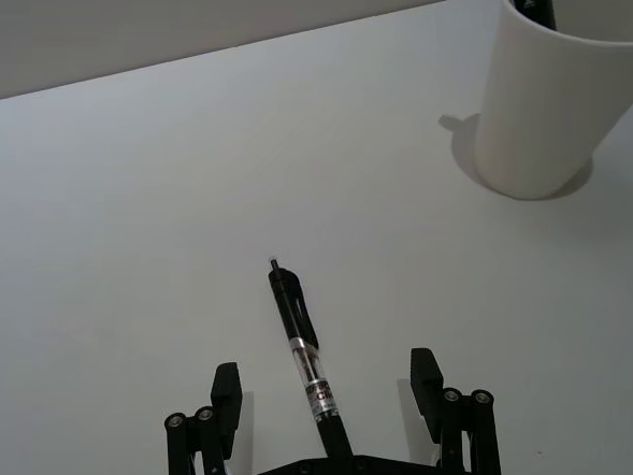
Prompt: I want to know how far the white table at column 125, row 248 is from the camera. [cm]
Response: 25.9 cm

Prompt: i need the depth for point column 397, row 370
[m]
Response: 0.211 m

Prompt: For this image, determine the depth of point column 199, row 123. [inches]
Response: 12.7 in

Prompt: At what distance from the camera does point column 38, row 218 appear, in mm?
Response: 273 mm

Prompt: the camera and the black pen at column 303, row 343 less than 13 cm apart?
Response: Nope

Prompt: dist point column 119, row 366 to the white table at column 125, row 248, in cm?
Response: 7.4 cm

